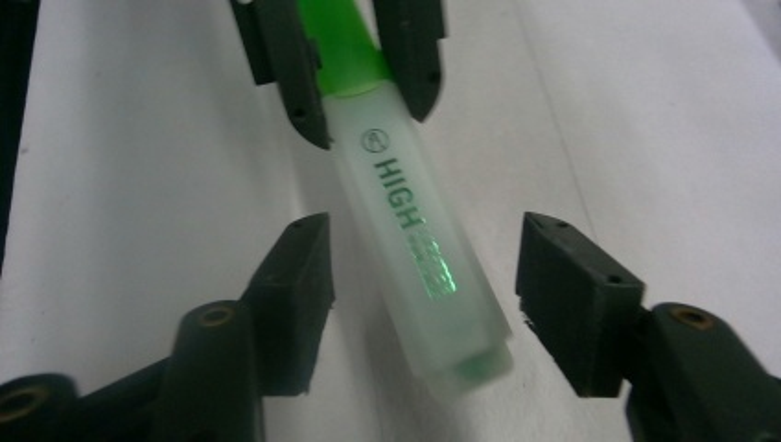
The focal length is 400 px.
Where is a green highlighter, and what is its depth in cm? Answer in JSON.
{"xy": [452, 326], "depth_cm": 9.2}
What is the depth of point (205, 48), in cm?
15.5
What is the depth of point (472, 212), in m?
0.148
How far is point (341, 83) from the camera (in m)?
0.112
